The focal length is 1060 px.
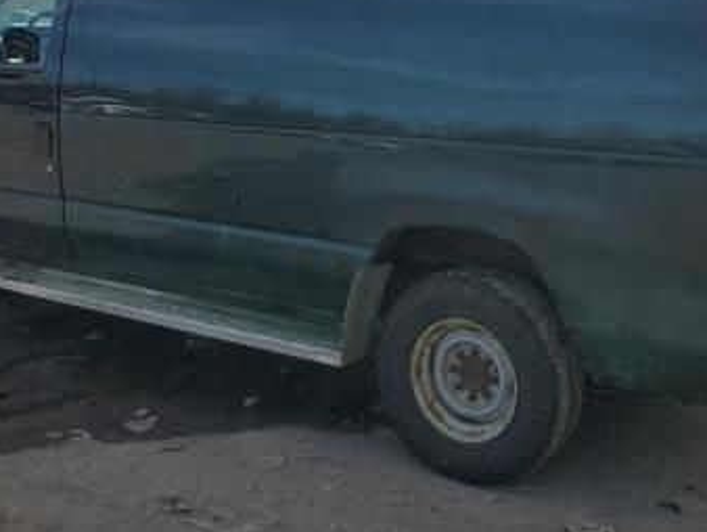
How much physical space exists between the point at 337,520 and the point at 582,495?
101 cm

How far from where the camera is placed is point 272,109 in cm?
461

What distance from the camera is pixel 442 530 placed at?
13.4ft

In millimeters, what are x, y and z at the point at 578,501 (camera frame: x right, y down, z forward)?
(899, 934, 4297)

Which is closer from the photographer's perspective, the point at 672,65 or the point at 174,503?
the point at 672,65

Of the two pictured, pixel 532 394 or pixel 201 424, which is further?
pixel 201 424

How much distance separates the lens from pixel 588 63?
379 cm

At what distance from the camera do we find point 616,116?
373 centimetres

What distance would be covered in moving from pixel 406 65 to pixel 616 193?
3.30 feet

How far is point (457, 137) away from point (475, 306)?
27.1 inches

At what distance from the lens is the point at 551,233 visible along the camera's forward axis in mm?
3964

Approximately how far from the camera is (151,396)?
5432 mm

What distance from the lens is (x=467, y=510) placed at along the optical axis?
423 cm

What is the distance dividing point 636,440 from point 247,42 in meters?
2.51

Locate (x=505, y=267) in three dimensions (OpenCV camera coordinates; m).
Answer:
(0.62, 0.00, 4.35)

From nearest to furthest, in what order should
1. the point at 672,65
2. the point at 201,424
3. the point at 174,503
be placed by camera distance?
the point at 672,65 → the point at 174,503 → the point at 201,424

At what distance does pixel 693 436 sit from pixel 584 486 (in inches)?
31.2

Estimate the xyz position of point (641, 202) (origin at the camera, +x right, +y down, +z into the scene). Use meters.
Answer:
(1.03, -0.23, 3.74)

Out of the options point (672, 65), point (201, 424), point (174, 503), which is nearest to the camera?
point (672, 65)

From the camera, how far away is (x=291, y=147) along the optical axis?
15.0 feet

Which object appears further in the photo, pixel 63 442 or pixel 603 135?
pixel 63 442

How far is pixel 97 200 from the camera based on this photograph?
5406 mm

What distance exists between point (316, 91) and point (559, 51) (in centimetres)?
110
